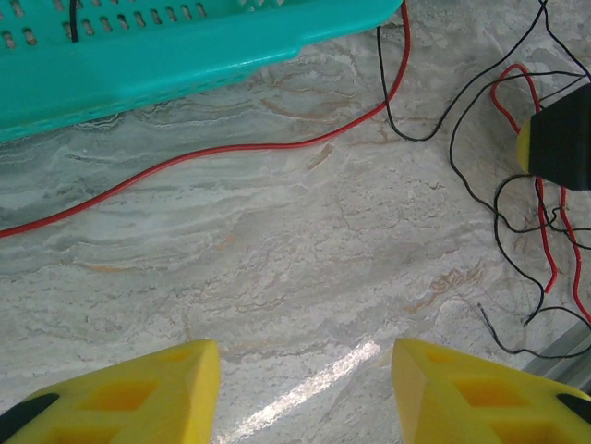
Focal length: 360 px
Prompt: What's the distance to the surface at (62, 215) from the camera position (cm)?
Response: 17.5

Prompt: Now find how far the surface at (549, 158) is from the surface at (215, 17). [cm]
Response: 22.1

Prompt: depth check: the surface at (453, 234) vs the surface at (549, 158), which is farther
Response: surface at (453, 234)

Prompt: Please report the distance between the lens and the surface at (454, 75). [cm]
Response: 28.1

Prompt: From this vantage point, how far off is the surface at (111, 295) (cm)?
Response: 17.8

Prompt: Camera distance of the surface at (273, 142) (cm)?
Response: 22.0

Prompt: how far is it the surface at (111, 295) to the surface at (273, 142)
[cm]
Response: 12.2

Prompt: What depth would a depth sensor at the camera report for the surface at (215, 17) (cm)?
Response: 21.3

